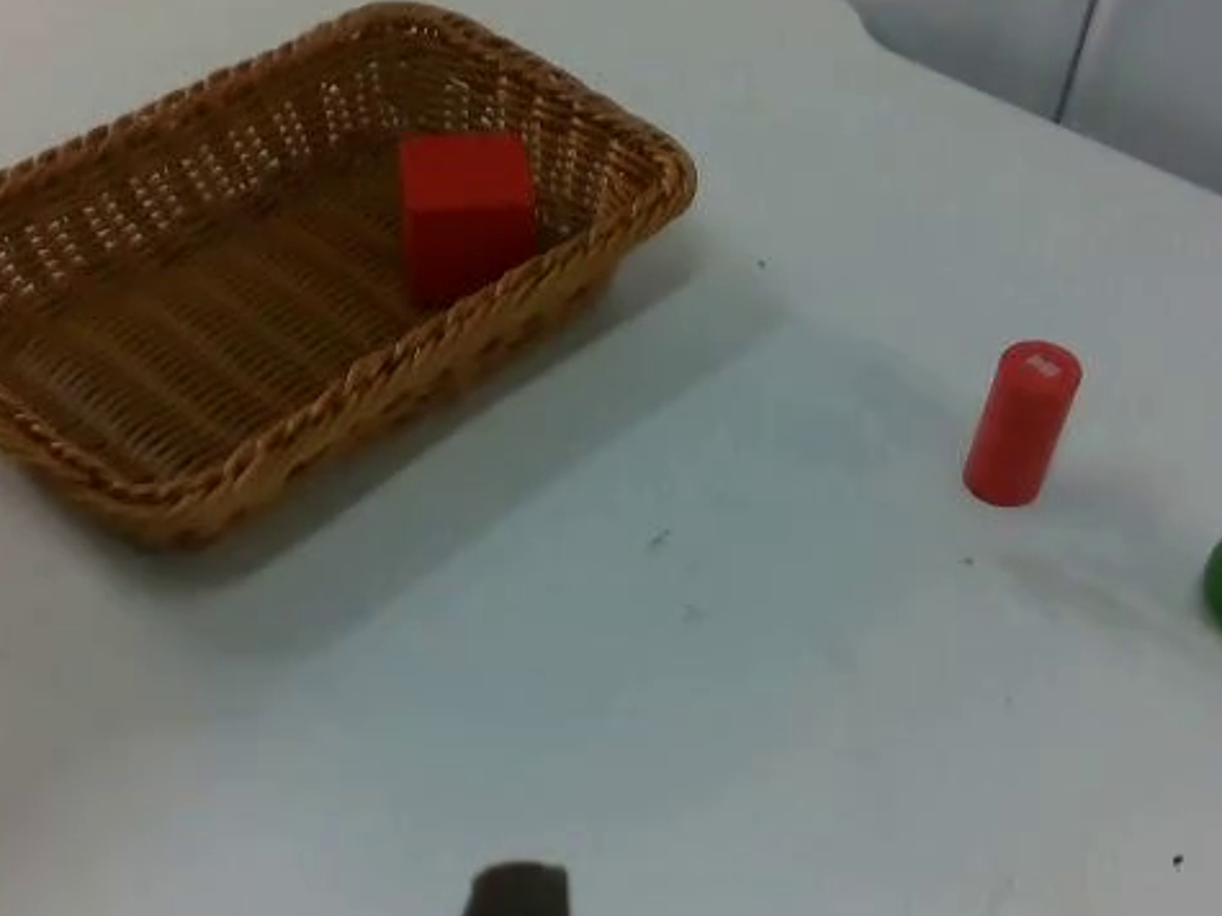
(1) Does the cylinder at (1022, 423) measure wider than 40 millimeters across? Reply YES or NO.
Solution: NO
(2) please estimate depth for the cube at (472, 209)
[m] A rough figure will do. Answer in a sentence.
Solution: The range from the camera to the cube at (472, 209) is 0.60 meters.
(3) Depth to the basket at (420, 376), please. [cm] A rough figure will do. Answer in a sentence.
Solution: The range from the camera to the basket at (420, 376) is 56 centimeters.
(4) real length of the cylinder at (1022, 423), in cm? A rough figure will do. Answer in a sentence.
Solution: Physically, the cylinder at (1022, 423) is about 7 centimeters in length.
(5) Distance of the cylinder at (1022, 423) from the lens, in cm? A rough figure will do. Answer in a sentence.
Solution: The cylinder at (1022, 423) has a depth from the camera of 56 centimeters.
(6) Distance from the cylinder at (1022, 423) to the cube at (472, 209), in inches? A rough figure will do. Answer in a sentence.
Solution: Measured in 3D, the distance from the cube at (472, 209) to the cylinder at (1022, 423) is 9 inches.
